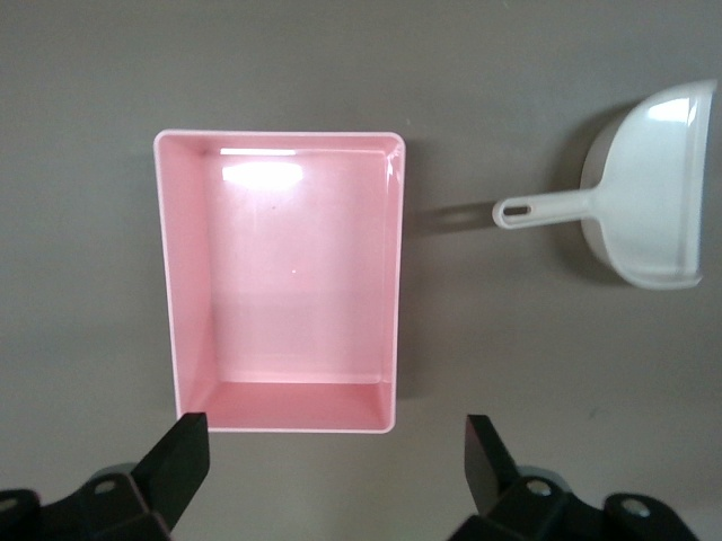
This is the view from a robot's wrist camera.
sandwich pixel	can't see any sandwich
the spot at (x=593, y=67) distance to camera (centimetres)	50
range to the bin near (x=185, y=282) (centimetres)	48
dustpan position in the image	(x=653, y=193)
